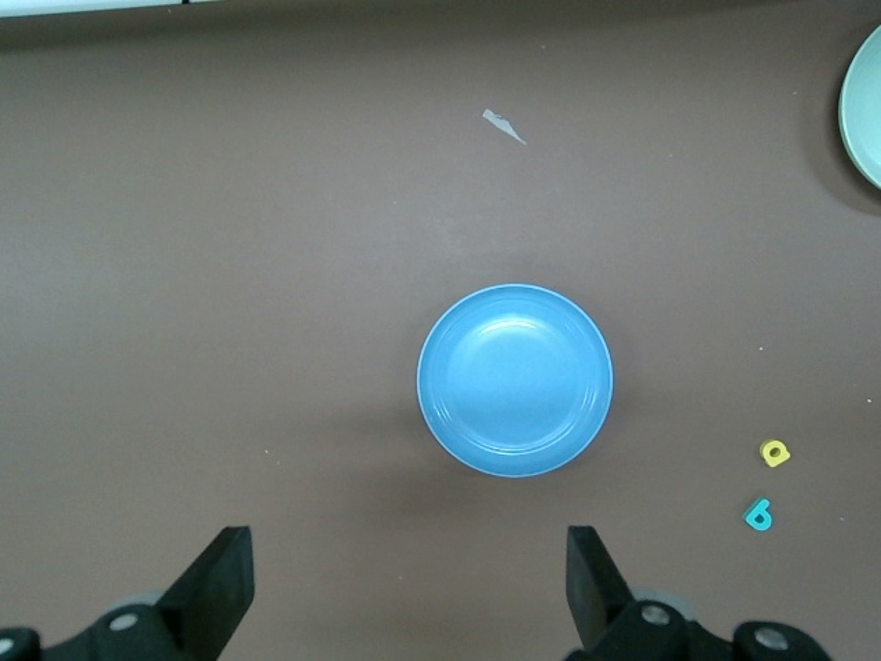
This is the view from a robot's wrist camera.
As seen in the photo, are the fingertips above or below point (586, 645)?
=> above
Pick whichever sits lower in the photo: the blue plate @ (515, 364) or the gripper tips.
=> the gripper tips
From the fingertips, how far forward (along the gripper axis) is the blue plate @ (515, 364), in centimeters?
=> 39.5 cm
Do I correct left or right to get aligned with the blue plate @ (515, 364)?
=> right
